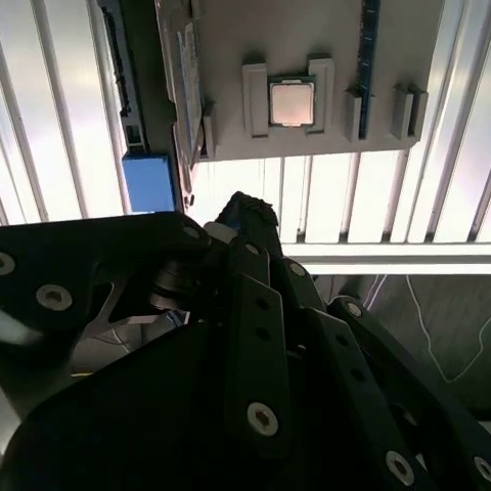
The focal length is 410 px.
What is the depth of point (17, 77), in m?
0.312
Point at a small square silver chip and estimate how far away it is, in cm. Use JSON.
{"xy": [291, 101], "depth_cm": 29.9}
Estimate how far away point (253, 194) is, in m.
0.361
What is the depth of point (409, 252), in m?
0.387
